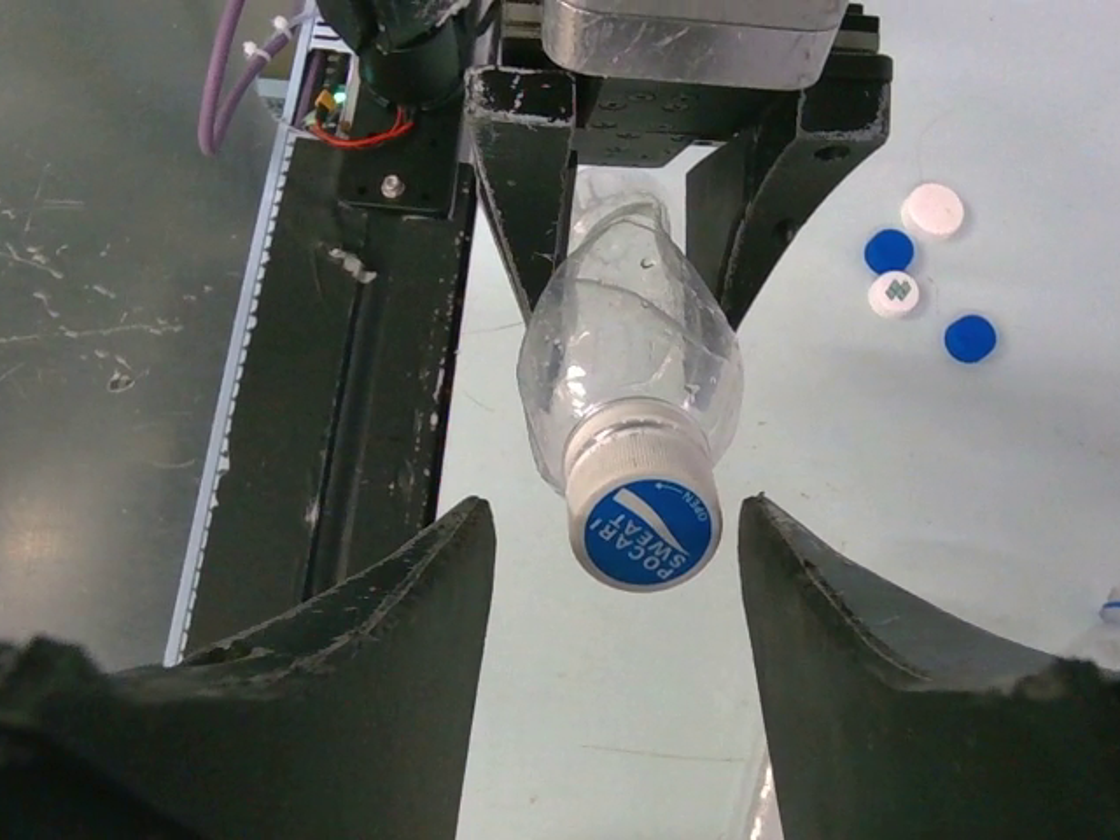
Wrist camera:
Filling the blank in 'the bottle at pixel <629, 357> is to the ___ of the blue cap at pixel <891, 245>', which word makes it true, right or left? Left.
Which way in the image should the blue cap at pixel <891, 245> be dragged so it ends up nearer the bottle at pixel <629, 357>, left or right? Left.
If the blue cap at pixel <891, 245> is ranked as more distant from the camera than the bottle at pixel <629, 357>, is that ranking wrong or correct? Correct.
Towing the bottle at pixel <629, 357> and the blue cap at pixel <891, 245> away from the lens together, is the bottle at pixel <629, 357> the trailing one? Yes.
